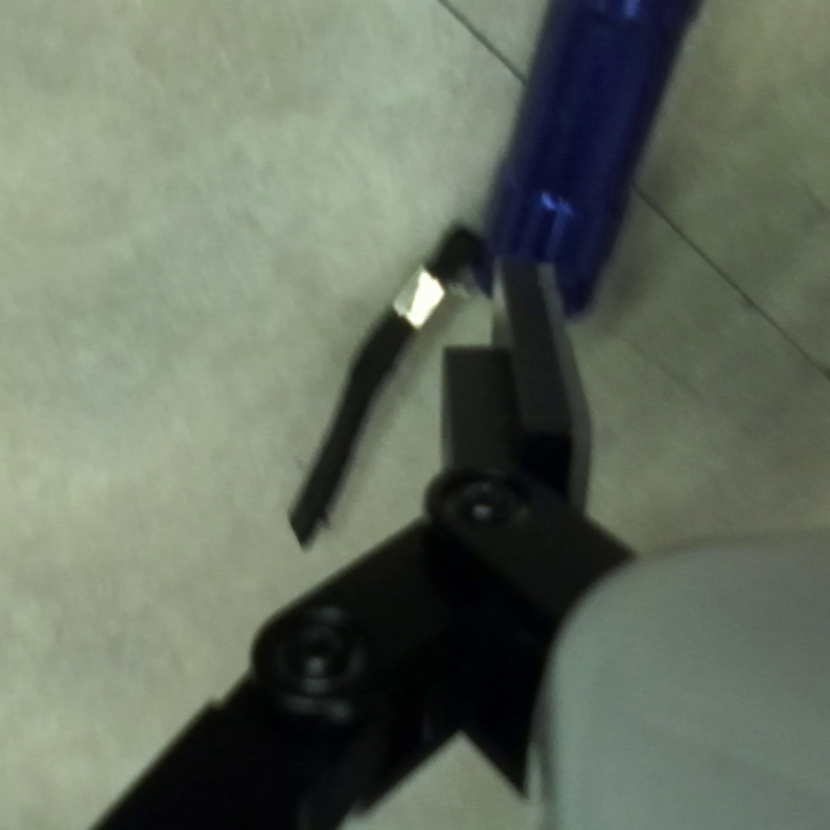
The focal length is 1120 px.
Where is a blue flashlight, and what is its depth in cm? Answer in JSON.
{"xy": [613, 59], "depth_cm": 18.0}
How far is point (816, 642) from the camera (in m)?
0.074
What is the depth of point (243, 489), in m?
0.240
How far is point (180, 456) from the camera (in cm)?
22.9
